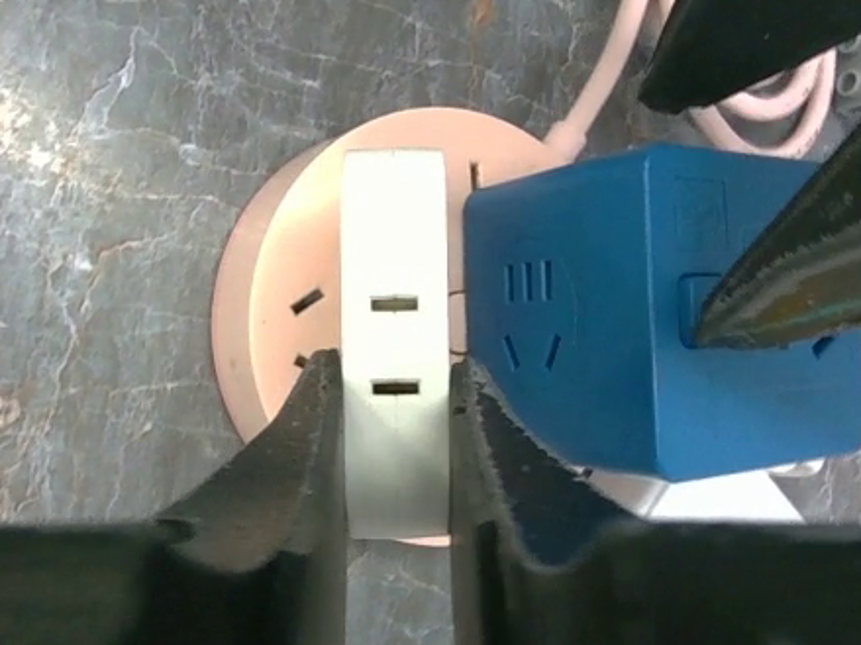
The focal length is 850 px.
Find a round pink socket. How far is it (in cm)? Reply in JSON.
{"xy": [273, 314], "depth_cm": 17.3}
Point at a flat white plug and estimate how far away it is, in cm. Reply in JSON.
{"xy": [393, 293], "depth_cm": 13.1}
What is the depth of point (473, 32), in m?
0.236
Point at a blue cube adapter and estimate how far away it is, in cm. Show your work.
Location: (624, 332)
Edges: (629, 151), (692, 478)
Span in pixels = √((692 − 629)² + (478 − 151)²) = 333 px
Real span ≈ 5.7 cm
Distance = focal length × real span / span in pixels = 850 × 5.7 / 333 = 14.5 cm
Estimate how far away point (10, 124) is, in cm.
17.9
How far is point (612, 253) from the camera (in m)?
0.150
